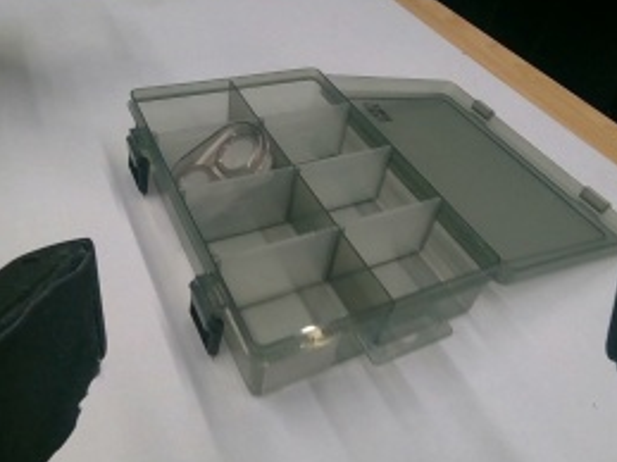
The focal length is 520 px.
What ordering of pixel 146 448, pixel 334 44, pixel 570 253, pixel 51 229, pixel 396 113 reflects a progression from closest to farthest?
1. pixel 146 448
2. pixel 51 229
3. pixel 570 253
4. pixel 396 113
5. pixel 334 44

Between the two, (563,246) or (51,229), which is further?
(563,246)

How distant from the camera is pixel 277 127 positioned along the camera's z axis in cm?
31.6

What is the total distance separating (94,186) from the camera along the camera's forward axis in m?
0.306

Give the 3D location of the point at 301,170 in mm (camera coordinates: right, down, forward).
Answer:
(-4, -33, 279)

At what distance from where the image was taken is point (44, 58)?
0.400 metres

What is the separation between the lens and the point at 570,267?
1.008ft

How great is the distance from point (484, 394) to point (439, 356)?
2.6 cm

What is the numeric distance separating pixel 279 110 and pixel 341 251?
0.155 m

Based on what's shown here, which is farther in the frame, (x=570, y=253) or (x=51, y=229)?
(x=570, y=253)

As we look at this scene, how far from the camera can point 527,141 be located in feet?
1.268

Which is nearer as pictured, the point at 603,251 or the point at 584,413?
the point at 584,413

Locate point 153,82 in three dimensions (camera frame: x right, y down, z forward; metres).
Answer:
(-0.119, -0.115, 0.396)

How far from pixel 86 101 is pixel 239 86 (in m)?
0.118

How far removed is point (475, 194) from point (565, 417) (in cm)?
15.2

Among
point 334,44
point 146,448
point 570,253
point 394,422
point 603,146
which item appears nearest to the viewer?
point 146,448

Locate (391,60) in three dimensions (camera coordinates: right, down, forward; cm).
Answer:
(7.8, -15.8, 47.7)

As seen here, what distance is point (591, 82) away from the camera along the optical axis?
4.520 feet

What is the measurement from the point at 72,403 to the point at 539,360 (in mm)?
241

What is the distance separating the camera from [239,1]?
0.526 m

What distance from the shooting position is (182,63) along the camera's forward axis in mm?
424

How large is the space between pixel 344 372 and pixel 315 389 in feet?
0.054

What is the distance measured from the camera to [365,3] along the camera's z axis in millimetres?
569
